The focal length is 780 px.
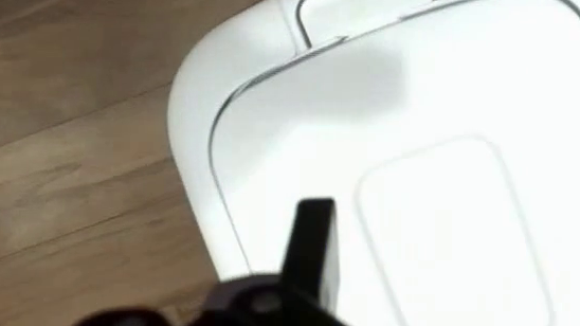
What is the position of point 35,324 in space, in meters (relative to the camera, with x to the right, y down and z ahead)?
(-0.370, 0.238, 1.219)

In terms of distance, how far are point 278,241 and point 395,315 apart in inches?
3.68

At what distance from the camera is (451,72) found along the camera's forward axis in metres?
0.478

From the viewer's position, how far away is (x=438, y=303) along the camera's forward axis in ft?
1.690

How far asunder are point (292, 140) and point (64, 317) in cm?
82.0

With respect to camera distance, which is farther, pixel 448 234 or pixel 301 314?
pixel 448 234

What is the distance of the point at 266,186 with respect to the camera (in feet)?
1.677

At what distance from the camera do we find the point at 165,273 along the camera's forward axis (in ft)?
3.853

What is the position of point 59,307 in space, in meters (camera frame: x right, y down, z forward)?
(-0.333, 0.212, 1.208)

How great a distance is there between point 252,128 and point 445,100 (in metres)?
0.124

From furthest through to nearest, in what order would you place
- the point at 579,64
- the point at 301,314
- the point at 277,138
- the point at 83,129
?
the point at 83,129
the point at 277,138
the point at 579,64
the point at 301,314

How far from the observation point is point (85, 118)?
3.732ft

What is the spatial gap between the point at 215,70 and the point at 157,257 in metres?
0.712

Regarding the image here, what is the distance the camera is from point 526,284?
501 millimetres

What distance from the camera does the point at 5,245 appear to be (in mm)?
1196

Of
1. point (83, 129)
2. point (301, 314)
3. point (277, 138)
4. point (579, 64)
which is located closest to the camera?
point (301, 314)

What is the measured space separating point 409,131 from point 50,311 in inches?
34.27

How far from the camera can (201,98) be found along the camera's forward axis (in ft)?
1.658

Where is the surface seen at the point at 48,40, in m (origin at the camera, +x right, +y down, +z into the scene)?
(-0.325, -0.168, 1.119)

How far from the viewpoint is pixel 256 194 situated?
1.684ft

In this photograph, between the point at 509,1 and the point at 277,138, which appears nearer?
the point at 509,1

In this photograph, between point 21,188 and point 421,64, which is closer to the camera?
point 421,64

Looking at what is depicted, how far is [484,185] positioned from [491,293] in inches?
2.97
